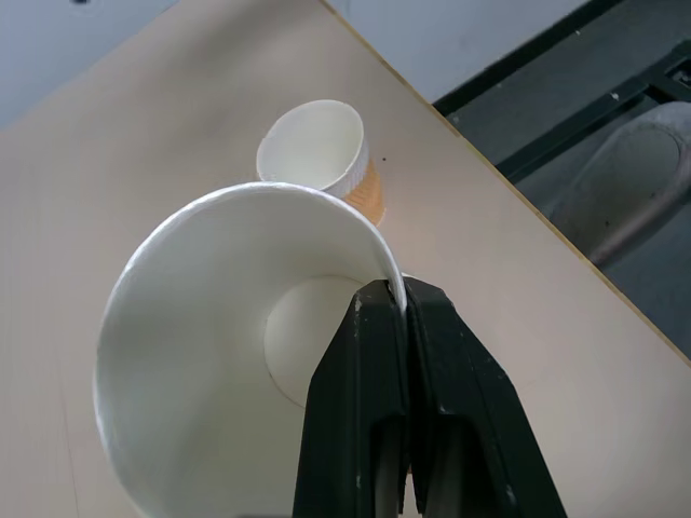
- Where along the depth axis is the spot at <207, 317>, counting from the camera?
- 12.5 cm.
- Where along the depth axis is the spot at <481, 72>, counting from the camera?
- 107.6 cm.
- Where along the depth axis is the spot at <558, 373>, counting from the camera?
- 24.4 cm.
